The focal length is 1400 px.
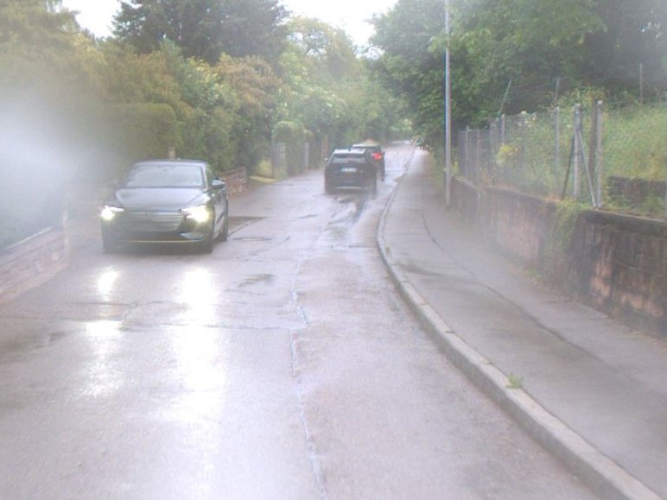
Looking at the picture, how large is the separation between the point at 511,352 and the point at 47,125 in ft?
26.4

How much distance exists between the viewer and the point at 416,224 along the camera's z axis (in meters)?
28.5

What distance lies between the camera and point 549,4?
27.2 metres

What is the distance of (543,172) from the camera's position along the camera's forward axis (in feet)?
61.2

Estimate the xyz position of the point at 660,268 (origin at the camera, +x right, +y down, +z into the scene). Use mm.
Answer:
(2835, 149, 12435)

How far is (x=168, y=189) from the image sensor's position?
77.4ft

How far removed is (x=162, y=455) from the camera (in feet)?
25.5

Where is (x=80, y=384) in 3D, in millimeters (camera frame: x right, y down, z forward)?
(-1826, 929, 10021)

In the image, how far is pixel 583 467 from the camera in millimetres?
7597

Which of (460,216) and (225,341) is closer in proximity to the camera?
(225,341)

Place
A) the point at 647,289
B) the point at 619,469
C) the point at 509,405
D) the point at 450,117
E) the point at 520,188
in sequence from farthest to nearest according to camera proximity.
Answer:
the point at 450,117
the point at 520,188
the point at 647,289
the point at 509,405
the point at 619,469

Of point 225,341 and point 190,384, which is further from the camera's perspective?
point 225,341

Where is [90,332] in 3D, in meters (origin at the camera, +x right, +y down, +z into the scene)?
(-2.23, 0.73, 12.71)

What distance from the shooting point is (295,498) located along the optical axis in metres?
6.98

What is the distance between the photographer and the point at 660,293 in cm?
1235

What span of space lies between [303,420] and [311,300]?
7351mm

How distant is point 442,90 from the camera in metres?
38.6

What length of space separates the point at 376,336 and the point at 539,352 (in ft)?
7.95

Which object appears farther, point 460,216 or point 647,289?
point 460,216

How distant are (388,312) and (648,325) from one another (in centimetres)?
365

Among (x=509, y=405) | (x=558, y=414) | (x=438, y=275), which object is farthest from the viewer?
(x=438, y=275)

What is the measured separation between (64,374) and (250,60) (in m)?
34.5

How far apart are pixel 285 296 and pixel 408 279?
2002 millimetres
